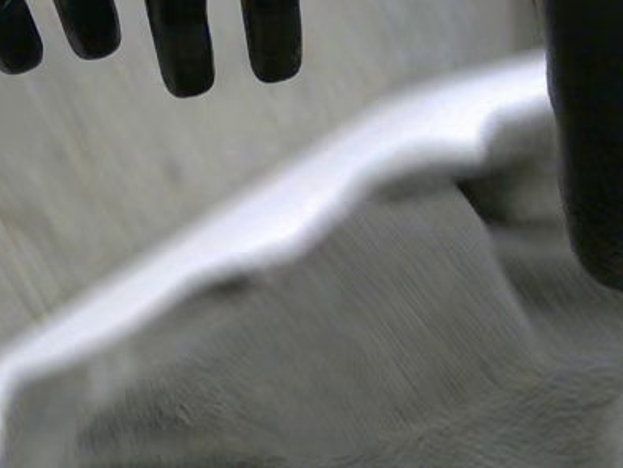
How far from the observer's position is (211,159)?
77.6 cm

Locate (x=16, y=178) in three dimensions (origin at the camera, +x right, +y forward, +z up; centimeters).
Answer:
(-29.8, 61.2, 5.6)

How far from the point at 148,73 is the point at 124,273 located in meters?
0.238

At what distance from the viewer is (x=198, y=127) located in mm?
766

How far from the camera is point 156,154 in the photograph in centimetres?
72.4

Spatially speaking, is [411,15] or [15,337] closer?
[15,337]

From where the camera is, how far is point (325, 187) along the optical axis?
658 mm

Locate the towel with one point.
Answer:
(373, 449)

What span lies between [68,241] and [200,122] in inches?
8.84

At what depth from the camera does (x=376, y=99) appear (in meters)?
0.997

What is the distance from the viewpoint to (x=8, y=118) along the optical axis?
24.00 inches

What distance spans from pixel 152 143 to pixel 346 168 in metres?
0.228

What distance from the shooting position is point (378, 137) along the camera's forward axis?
0.789 m

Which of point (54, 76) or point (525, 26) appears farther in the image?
point (525, 26)

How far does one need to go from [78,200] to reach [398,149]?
35.0 centimetres

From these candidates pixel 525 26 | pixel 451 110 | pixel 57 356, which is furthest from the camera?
pixel 525 26

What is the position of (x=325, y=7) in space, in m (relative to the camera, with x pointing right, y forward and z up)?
(0.021, 0.926, 0.338)

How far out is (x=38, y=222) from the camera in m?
0.625
